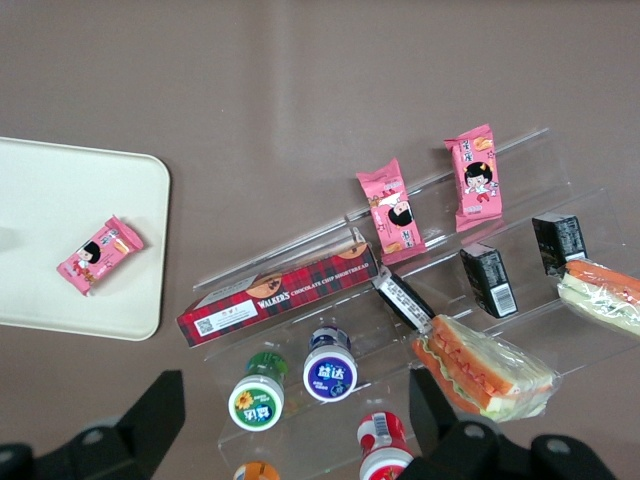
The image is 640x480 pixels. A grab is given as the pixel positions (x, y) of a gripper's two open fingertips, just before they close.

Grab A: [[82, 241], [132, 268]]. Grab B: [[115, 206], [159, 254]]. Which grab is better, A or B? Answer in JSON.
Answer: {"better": "A", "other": "off_balance"}

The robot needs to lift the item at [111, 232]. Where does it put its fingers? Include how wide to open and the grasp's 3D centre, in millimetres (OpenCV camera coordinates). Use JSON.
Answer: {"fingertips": [[92, 224], [133, 274]], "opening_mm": 89, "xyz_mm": [-297, 14, 540]}

